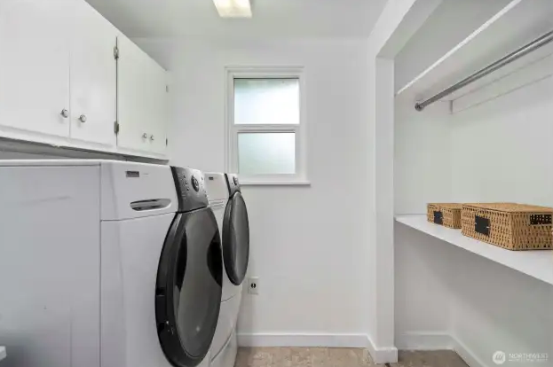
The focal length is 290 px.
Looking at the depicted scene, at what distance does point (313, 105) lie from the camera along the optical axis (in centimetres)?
229

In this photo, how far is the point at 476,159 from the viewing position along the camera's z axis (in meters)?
1.99

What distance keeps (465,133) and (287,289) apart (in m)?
1.76

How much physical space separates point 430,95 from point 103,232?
2253 mm

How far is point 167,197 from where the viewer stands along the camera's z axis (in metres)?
0.89

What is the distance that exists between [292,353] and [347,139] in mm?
1678

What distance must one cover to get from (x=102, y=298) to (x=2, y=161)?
439 mm

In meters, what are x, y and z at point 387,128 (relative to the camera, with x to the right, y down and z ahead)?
(0.79, -0.39, 2.07)

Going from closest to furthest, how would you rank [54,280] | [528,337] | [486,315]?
[54,280] < [528,337] < [486,315]

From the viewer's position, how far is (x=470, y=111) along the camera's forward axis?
204 centimetres

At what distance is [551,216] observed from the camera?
107cm

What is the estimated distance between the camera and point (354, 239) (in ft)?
7.50

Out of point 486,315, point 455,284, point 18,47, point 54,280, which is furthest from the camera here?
point 455,284

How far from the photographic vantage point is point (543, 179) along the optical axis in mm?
1486

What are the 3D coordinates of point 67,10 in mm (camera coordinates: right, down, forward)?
(-931, -771, 1285)

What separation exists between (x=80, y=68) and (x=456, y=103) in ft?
7.84

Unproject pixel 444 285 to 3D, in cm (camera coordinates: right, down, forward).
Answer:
(129, 78, 224)

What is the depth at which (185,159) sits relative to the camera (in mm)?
2306

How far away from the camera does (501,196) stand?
1756 mm

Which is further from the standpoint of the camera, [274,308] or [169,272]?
[274,308]

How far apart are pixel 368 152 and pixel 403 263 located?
90 cm

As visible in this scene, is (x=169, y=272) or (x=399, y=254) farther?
(x=399, y=254)

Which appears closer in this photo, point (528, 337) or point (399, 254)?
point (528, 337)
